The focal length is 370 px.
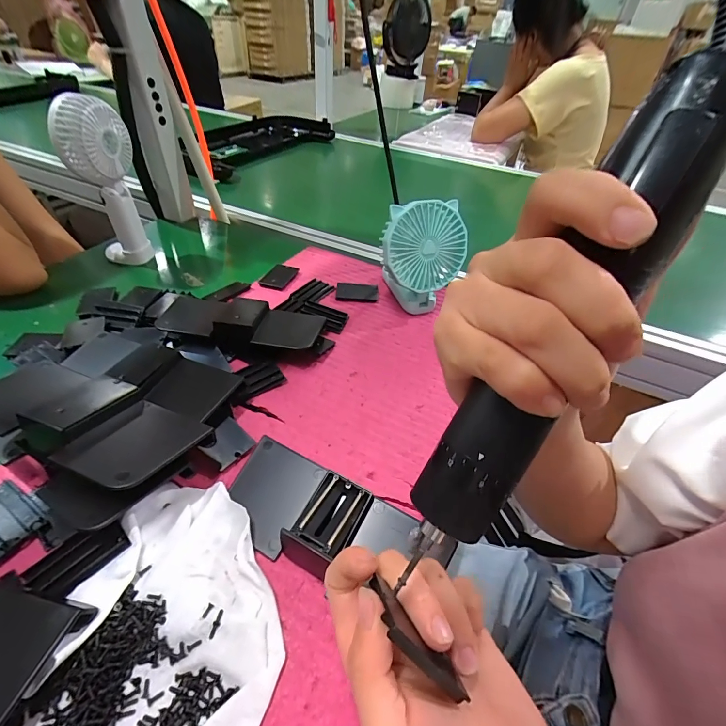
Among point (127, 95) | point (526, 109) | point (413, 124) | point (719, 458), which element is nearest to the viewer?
point (719, 458)

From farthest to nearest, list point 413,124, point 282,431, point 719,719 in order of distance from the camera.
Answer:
point 413,124
point 282,431
point 719,719

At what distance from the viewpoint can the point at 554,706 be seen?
0.993ft

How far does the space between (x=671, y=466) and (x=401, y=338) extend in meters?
0.266

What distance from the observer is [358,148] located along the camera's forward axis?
1076mm

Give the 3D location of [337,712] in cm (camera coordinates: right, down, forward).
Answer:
(-1.4, 19.1, 20.1)

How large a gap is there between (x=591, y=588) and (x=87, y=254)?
751mm

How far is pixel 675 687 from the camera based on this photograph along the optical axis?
20.0 cm

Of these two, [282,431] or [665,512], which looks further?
[282,431]

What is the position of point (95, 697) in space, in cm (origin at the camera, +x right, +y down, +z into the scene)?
(-13.9, 17.3, 19.1)

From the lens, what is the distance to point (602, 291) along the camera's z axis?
118mm

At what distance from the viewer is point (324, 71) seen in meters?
1.108

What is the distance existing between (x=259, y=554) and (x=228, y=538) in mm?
24

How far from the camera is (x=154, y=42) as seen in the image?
500mm

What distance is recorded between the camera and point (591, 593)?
374 mm

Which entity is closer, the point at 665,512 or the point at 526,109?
the point at 665,512

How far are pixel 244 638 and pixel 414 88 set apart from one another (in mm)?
1778

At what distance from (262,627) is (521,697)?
0.468 ft

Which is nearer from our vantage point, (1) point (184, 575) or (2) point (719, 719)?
(2) point (719, 719)

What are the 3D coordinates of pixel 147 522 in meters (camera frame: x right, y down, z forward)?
(-0.151, 0.112, 0.258)

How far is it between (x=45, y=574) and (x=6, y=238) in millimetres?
395

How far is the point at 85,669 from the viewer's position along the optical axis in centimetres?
19.7

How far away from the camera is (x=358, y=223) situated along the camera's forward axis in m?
1.298
